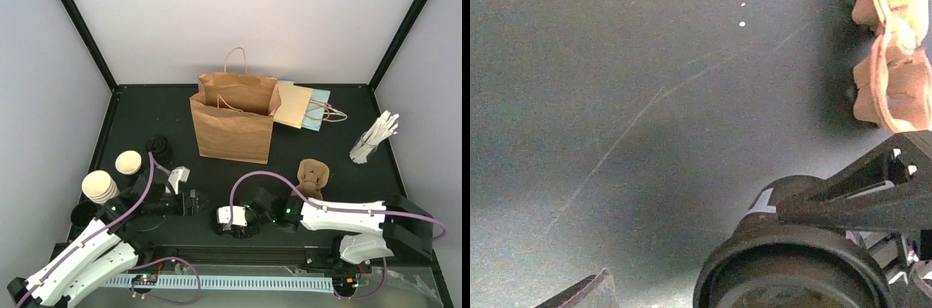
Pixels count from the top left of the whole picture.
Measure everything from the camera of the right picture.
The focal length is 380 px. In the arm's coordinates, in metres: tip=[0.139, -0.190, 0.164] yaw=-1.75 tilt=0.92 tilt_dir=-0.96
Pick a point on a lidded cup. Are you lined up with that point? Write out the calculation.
Lidded cup: at (792, 303)
Going straight down, the gripper lands at: (572, 254)
Gap right in the picture ≈ 0.049 m
Gap up in the picture ≈ -0.013 m
Picture right, in the arm's axes = (cos(yaw), sin(yaw)) = (cos(-1.75), sin(-1.75)) = (-0.178, -0.984)
Picture up, in the arm's axes = (-sin(yaw), cos(yaw)) = (0.984, -0.178)
Move = gap right × picture right + gap up × picture up = 0.049 × (-0.178, -0.984) + (-0.013) × (0.984, -0.178) = (-0.022, -0.046) m
New position = tip + move = (0.139, -0.190) + (-0.022, -0.046) = (0.117, -0.236) m
Distance to move = √((-0.022)² + (-0.046)²) = 0.051 m
Lined up (within 0.02 m)? 0.051 ≥ 0.02, so no
